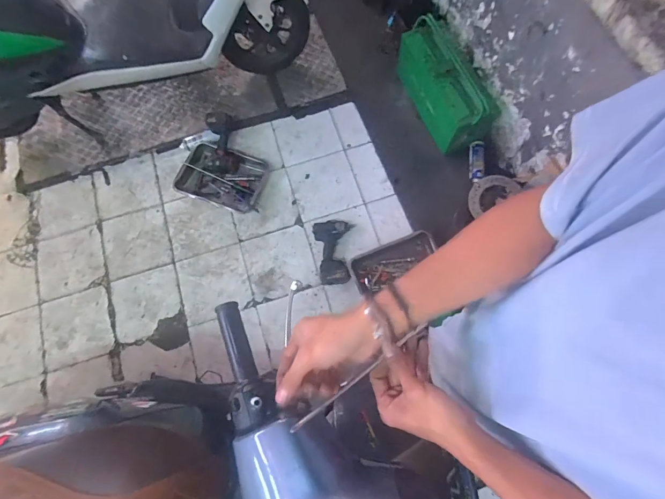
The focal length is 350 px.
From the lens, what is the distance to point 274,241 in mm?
1608

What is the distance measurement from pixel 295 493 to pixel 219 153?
154.8 cm

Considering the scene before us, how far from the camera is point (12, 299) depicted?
155.7 centimetres

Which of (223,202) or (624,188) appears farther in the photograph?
(223,202)

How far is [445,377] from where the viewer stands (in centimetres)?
53.5

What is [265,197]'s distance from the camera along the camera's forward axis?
1.653 m

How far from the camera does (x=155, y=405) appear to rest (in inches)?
36.72

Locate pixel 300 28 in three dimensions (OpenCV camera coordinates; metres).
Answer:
(-0.159, -1.083, 1.723)

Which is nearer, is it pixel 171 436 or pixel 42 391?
pixel 171 436

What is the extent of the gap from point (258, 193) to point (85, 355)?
100.4cm

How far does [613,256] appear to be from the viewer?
280 mm

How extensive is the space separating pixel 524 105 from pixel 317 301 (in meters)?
1.196

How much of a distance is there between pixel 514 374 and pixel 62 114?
1.999 meters

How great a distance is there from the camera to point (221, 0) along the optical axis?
1.269 metres

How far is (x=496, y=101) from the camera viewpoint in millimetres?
1615

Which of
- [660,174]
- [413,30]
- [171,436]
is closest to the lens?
[660,174]

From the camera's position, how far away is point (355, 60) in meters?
1.859

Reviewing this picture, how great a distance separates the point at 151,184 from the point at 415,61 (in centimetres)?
137.1

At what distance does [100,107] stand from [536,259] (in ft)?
7.137

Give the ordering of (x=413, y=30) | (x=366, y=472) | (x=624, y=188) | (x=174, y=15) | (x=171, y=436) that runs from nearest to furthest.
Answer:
(x=624, y=188)
(x=366, y=472)
(x=171, y=436)
(x=174, y=15)
(x=413, y=30)

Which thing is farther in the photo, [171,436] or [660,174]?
[171,436]

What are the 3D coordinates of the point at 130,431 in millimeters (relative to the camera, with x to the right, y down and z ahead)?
(-463, 417, 807)

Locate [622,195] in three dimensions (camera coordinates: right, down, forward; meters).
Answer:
(0.233, -0.044, 0.283)
